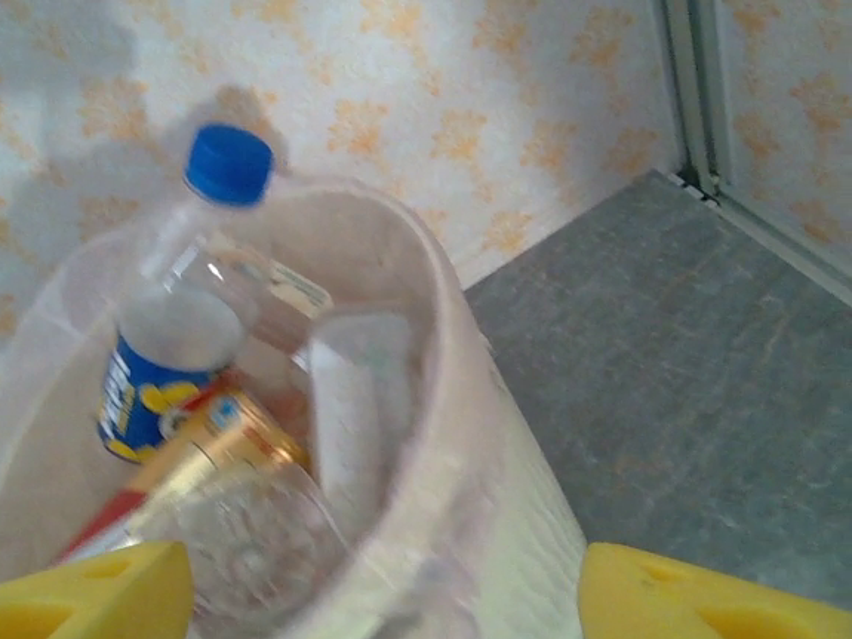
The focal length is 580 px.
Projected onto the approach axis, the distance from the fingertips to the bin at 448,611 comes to 81 millimeters.
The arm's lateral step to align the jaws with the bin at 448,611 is 23 millimeters to the right.
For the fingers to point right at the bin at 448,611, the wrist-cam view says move down.
